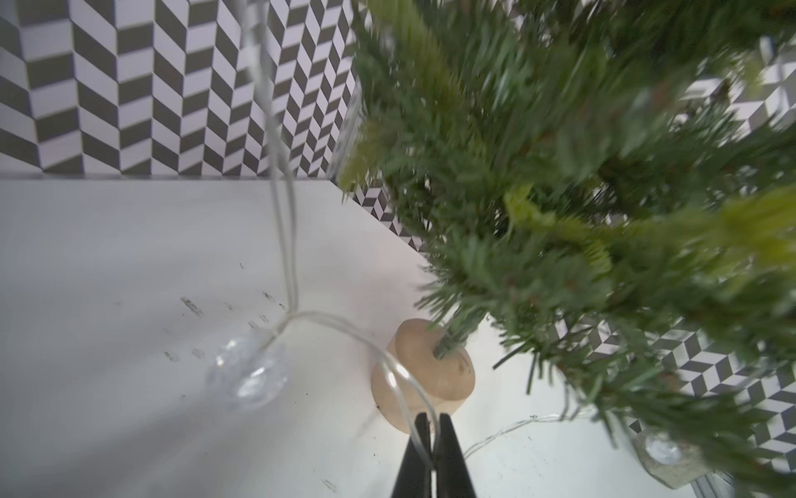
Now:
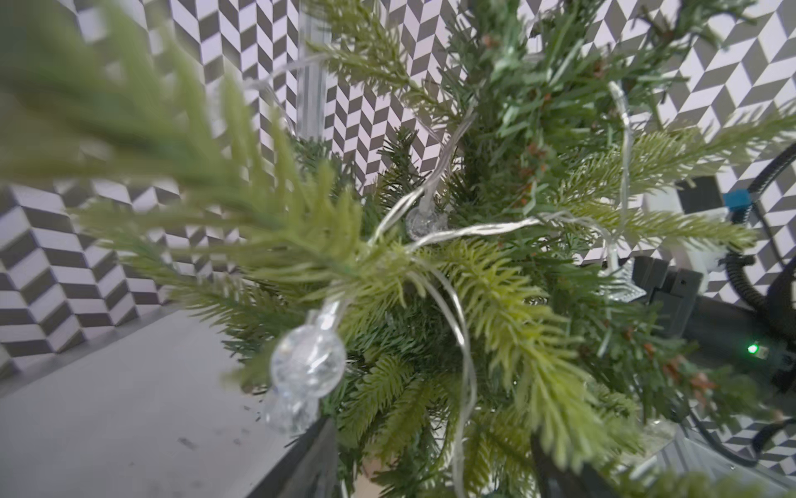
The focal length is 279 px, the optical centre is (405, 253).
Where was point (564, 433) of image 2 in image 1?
moved
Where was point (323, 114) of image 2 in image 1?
hidden
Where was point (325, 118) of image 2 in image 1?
hidden
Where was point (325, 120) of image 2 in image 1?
hidden
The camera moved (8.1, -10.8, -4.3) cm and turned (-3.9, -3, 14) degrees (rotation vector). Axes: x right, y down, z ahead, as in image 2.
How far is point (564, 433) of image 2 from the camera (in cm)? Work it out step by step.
In image 1: it moved, so can't triangulate
Depth by eye ≈ 6.0 cm
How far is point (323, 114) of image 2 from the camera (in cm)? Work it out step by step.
In image 1: hidden, so can't triangulate
Depth by eye ≈ 53.2 cm
